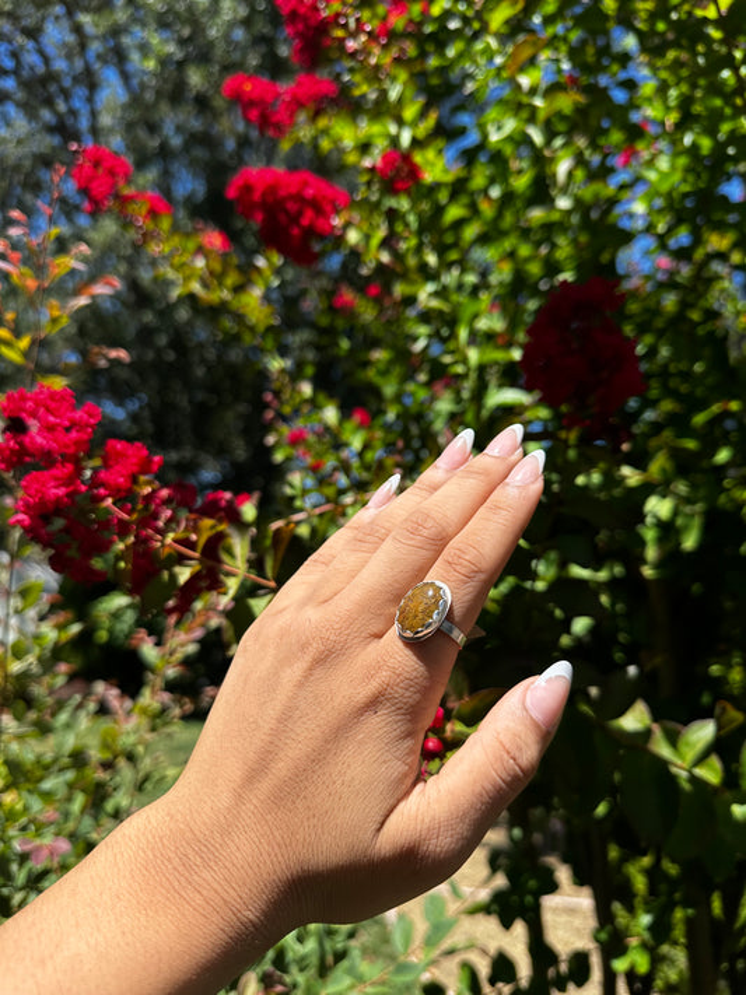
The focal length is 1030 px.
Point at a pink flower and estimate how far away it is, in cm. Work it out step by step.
Location: (289, 209)
Endpoints: (231, 181), (336, 231)
Size in pixels = √((336 − 231)² + (231 − 181)²) = 116 px
Physical size ≈ 17.4 cm
Depth = focal length × physical size / size in pixels = 1030 × 17.4 / 116 = 154.5 cm
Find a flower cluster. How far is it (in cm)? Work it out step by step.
Location: (582, 354)
Endpoints: (574, 284), (592, 431)
Size in pixels = √((592 − 574)² + (431 − 284)²) = 148 px
Physical size ≈ 12.9 cm
Depth = focal length × physical size / size in pixels = 1030 × 12.9 / 148 = 89.8 cm
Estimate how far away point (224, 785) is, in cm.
63.2
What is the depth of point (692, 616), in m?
1.230
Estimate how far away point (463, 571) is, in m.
0.667
